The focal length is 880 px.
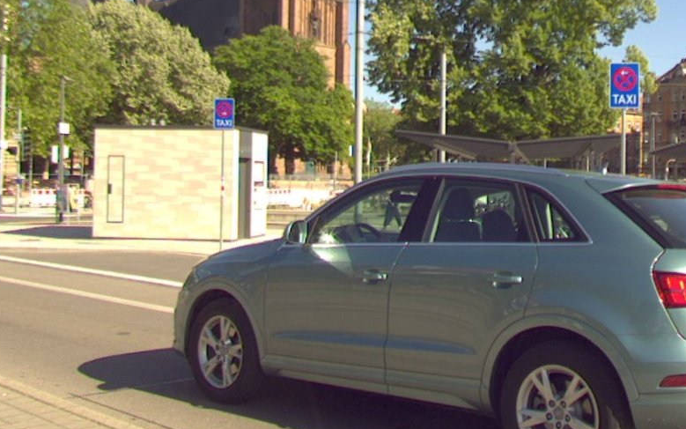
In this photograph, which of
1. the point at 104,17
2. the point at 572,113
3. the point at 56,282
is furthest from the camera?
the point at 104,17

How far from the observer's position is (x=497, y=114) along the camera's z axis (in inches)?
2250

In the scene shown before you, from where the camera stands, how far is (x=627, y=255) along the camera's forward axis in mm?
4102

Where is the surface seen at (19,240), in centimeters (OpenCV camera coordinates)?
(-854, 62, 2498)

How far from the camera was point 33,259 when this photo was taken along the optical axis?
19032mm

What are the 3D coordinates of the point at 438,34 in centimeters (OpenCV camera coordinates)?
(702, -1273, 6305)

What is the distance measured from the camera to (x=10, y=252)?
66.8 feet

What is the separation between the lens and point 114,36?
245ft

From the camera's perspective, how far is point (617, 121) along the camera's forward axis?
5830 cm

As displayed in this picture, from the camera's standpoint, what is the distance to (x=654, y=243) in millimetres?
4045

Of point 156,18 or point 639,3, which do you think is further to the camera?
point 156,18

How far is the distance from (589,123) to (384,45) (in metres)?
16.0

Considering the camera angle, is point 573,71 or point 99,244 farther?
point 573,71

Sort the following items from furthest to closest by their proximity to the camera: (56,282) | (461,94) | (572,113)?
(461,94) > (572,113) > (56,282)

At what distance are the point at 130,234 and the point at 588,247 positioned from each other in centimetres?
2006

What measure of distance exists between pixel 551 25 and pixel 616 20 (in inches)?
191

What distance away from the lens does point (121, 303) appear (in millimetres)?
11673

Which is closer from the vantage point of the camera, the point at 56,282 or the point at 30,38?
the point at 56,282

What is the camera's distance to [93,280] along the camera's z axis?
49.2 feet

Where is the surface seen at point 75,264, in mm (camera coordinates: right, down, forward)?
(-5050, 901, 17727)

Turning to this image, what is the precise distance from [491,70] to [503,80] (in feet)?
6.87

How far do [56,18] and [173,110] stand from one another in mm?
11715

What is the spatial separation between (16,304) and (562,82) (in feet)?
161
